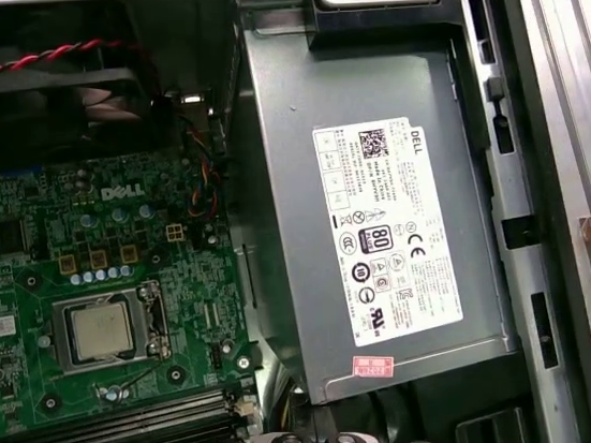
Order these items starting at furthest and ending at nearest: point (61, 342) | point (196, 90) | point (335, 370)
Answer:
point (61, 342) > point (196, 90) > point (335, 370)

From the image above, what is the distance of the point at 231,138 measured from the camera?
25.1 centimetres

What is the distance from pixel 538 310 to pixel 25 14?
0.195m

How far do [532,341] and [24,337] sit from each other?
270 mm

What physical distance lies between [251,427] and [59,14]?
0.797 feet

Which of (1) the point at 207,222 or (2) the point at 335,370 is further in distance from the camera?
(1) the point at 207,222

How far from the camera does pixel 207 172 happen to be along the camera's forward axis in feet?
0.926

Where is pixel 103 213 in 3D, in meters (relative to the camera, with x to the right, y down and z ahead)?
(-0.122, -0.005, 0.267)

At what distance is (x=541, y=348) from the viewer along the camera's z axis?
0.151 meters

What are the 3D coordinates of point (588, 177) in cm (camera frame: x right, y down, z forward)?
(10.1, -1.5, 14.7)

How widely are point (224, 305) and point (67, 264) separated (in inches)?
3.94

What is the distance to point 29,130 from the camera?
175 millimetres

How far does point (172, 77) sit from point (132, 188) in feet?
0.327

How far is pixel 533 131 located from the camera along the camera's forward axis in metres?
0.152

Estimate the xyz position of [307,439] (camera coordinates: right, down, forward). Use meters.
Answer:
(0.003, 0.056, 0.107)

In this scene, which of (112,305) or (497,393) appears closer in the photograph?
(497,393)

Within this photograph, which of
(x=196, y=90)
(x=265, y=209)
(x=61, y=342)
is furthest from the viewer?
(x=61, y=342)

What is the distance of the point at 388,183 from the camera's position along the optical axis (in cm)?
15.3

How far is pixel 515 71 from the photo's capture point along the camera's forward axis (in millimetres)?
155

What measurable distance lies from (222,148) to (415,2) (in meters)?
0.165

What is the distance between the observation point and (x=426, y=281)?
6.01 inches

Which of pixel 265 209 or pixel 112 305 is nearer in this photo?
pixel 265 209

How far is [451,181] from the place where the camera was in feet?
0.517
